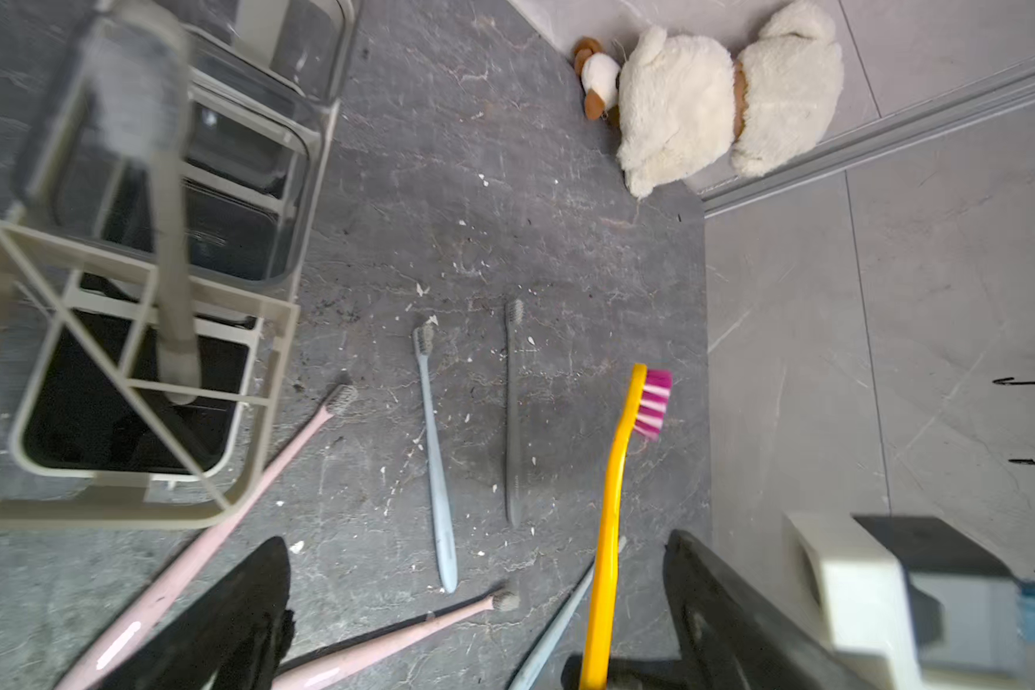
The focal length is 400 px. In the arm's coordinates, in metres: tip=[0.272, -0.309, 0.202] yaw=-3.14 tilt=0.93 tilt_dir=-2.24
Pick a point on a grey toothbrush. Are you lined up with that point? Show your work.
Grey toothbrush: at (171, 245)
Spot straight below the gripper: (279, 482)
Offset right in the image: about -0.066 m
Offset up in the image: about 0.076 m
Image right, in the arm's axes = (cos(yaw), sin(yaw)) = (cos(-3.14), sin(-3.14)) = (-1.000, -0.002)
Image up, in the arm's axes = (-sin(yaw), cos(yaw)) = (0.002, -1.000)
Move = offset right * image right + offset up * image up = -0.066 * (-1.000, -0.002) + 0.076 * (0.002, -1.000) = (0.066, -0.076) m
Goal = tip + move = (0.272, -0.309) + (0.066, -0.076) = (0.338, -0.385) m
Length of the move = sqrt(0.066^2 + (-0.076)^2) = 0.101 m
Lined up (within 0.02 m)? 0.101 >= 0.02, so no
